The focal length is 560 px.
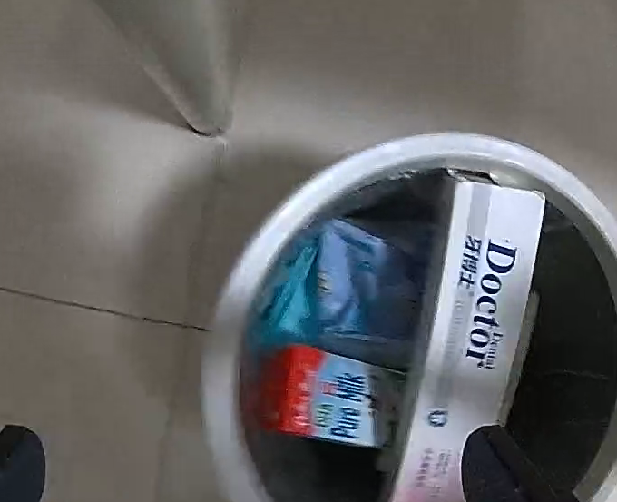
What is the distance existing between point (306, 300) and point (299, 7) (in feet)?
0.959

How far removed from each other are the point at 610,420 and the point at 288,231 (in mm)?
196

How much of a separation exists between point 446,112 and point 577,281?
0.796 ft

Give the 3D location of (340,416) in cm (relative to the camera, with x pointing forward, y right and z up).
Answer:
(27.0, 1.7, -8.2)

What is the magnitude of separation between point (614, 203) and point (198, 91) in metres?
0.413

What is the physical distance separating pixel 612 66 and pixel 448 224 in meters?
0.417

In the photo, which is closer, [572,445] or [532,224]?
[532,224]

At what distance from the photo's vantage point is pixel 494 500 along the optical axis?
99 millimetres

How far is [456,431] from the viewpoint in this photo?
0.244m

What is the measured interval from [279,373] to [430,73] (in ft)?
1.049

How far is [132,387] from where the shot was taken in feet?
1.464

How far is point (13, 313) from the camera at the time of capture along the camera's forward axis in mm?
433

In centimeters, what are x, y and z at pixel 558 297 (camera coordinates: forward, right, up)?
(29.1, 14.1, -2.5)

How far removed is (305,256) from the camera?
289mm

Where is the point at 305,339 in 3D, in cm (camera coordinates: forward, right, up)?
(28.8, -0.1, -4.6)

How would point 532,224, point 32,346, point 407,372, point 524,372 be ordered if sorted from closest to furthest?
point 532,224, point 407,372, point 524,372, point 32,346

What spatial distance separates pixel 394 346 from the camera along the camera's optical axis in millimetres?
288

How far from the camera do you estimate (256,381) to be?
10.27 inches

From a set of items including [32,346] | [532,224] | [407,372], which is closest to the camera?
[532,224]

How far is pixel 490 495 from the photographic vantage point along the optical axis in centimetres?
10.1

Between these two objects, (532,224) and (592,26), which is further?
(592,26)

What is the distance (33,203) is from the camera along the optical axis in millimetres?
435

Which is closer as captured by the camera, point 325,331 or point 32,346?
point 325,331
